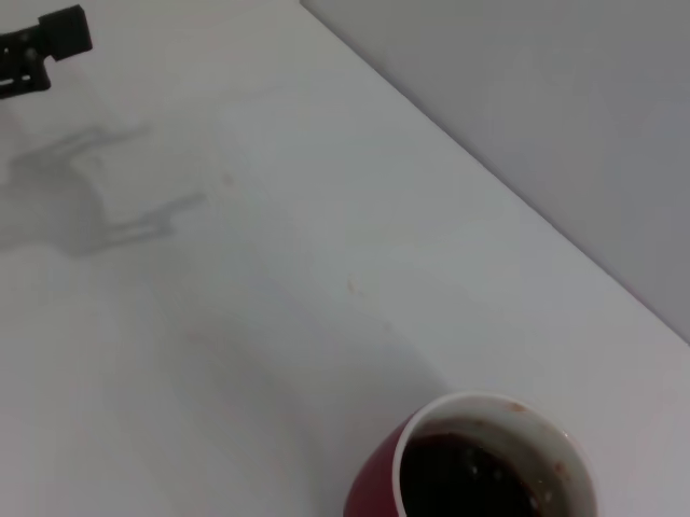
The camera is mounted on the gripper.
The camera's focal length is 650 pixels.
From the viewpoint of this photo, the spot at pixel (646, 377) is 39cm away.
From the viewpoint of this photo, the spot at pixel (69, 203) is 39cm away.
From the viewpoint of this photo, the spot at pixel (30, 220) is 37cm away.
